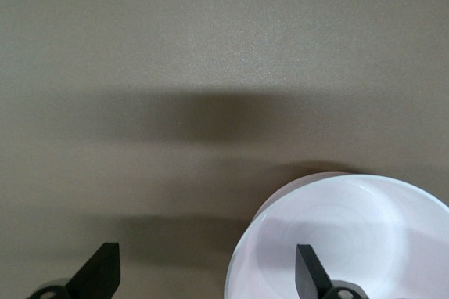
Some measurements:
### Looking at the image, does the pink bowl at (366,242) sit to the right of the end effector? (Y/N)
Y

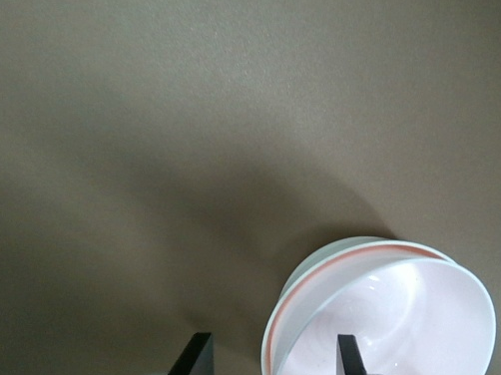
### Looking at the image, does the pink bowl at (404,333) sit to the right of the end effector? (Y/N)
Y

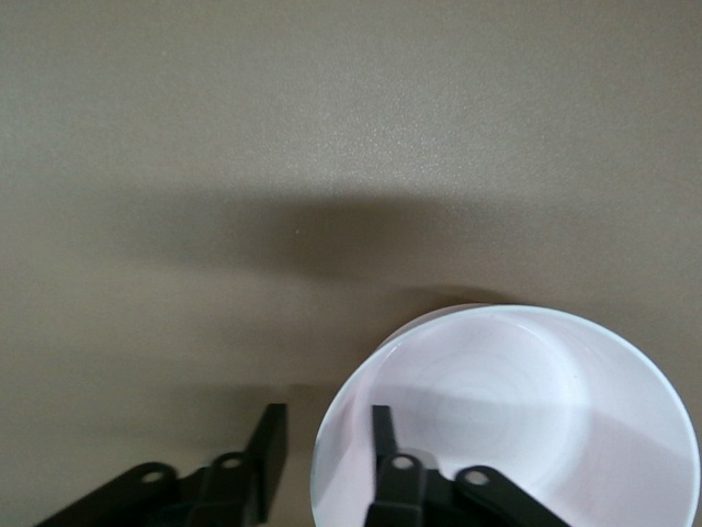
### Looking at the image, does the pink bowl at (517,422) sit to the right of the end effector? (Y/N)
Y

